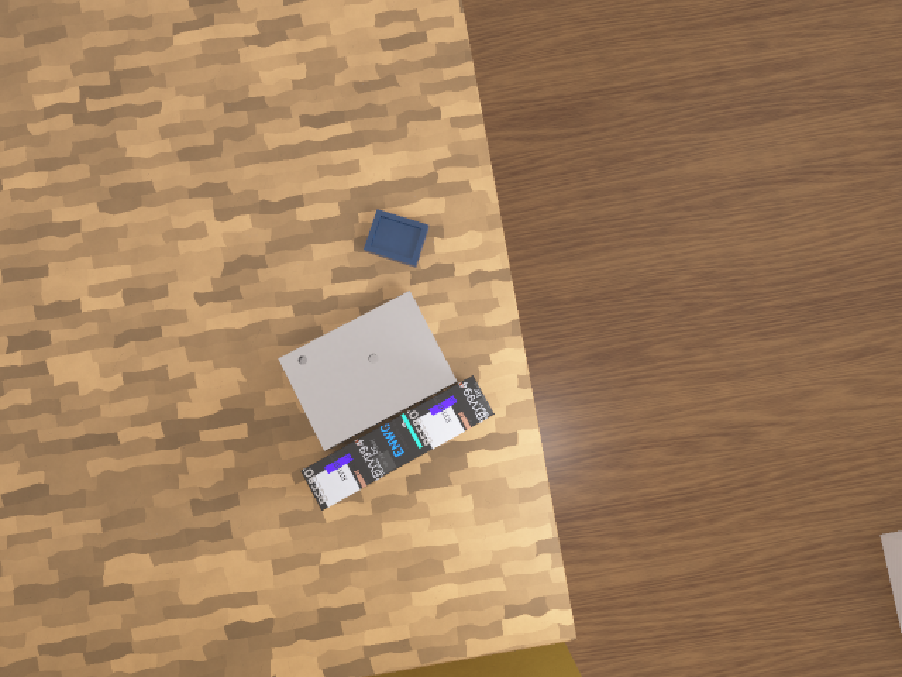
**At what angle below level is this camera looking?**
84 degrees

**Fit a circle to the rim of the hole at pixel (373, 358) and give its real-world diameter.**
1.4 cm

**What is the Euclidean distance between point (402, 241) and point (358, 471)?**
36.7 cm

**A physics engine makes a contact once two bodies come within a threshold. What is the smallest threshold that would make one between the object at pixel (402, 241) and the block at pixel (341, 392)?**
3.9 cm

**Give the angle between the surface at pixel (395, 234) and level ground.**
0 degrees

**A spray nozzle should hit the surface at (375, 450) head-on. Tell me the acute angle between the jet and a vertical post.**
0 degrees

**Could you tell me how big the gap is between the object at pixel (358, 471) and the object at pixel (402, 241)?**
18.4 cm

